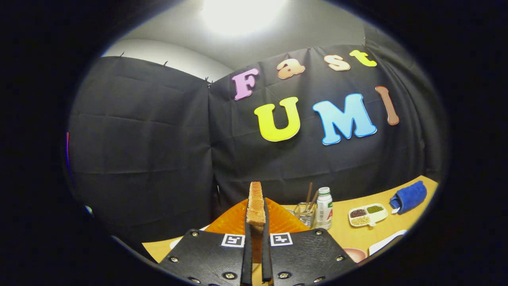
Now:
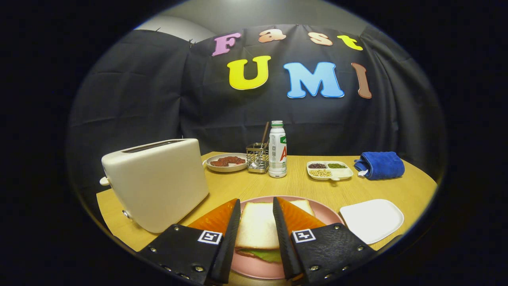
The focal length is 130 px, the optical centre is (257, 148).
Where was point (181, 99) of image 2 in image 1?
[212, 149]
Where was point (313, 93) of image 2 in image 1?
[348, 135]
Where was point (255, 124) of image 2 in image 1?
[294, 177]
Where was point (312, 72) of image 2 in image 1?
[342, 110]
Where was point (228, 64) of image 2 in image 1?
[255, 111]
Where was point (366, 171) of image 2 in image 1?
[398, 208]
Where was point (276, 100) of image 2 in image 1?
[312, 149]
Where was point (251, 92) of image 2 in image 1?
[285, 143]
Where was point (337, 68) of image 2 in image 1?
[364, 99]
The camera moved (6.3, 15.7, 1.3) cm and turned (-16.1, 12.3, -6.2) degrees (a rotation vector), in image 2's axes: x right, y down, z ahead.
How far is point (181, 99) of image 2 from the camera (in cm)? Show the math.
Match in image 1: (212, 149)
Lens distortion: too large to triangulate
Estimated depth ~ 88.8 cm
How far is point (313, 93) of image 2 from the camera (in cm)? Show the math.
Match in image 1: (348, 135)
Lens distortion: too large to triangulate
Estimated depth ~ 65.7 cm
